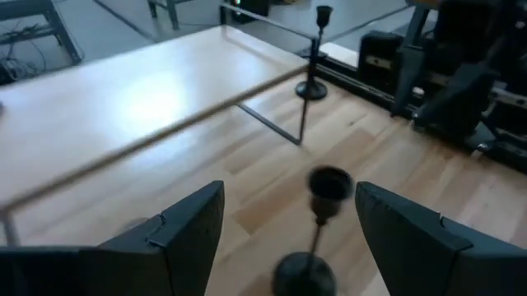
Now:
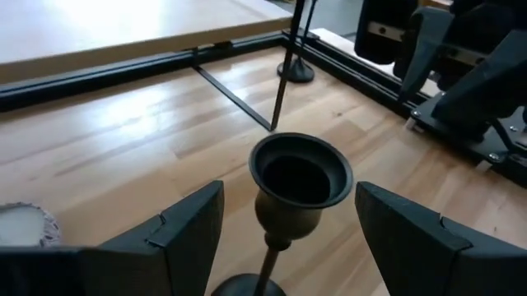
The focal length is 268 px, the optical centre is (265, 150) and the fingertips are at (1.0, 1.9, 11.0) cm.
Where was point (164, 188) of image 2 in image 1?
[227, 199]
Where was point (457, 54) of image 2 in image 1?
[432, 77]
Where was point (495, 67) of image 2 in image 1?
[452, 90]
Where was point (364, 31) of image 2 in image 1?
[363, 62]
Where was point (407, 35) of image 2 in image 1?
[394, 65]
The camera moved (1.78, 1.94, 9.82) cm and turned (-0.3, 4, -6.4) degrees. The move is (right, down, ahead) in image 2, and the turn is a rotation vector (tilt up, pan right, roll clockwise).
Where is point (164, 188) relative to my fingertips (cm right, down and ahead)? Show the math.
Same point in image 1: (227, 199)
Lens distortion: small
Without the rotation = (227, 199) rotated by (0.3, -4, 6.4) degrees = (203, 193)
Parallax in x = 203 - 164 = 39 px
Pixels from centre = 203 - 265 = -62 px
Depth = (focal length * move right - pixels from centre * move ahead) / parallax = (268 * 1.78 - (-62) * 9.82) / 39 = (477.04 - (-608.84)) / 39 = 1085.88 / 39 = 27.8 cm
Right of the camera = (x - centre x) * depth / focal length = (164 - 265) * 27.8 / 268 = -10.5 cm
Down from the camera = (y - centre y) * depth / focal length = (188 - 150) * 27.8 / 268 = 3.9 cm
Offset = (right, down, depth) - fingertips = (-10.5, 3.9, 27.8) - (1.0, 1.9, 11.0) = (-11.5, 2.0, 16.8) cm
Would the fingertips close on that exact spot? no
